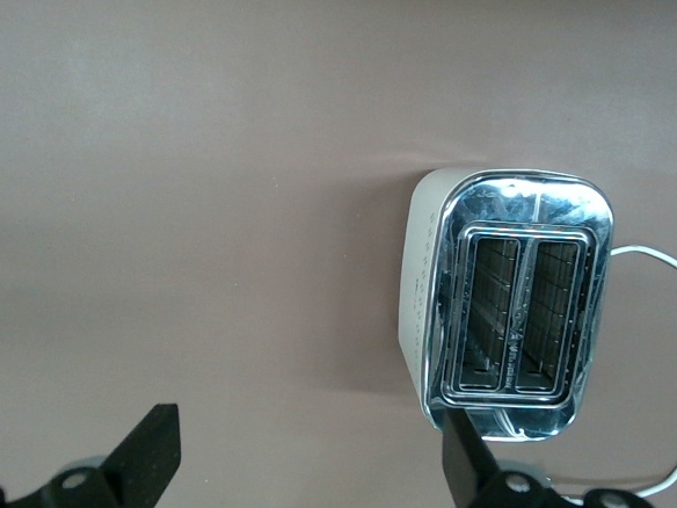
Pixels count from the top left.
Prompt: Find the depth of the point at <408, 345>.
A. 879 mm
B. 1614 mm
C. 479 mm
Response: C.

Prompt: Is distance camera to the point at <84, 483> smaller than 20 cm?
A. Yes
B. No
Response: A.

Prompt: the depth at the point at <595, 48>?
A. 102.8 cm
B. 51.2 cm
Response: B.

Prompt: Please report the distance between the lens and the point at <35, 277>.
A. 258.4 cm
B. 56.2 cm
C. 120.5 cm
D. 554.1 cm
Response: B.

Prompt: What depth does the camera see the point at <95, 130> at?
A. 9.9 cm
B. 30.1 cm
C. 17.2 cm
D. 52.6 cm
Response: D.

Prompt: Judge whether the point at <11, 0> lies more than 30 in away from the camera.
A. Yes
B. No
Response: B.

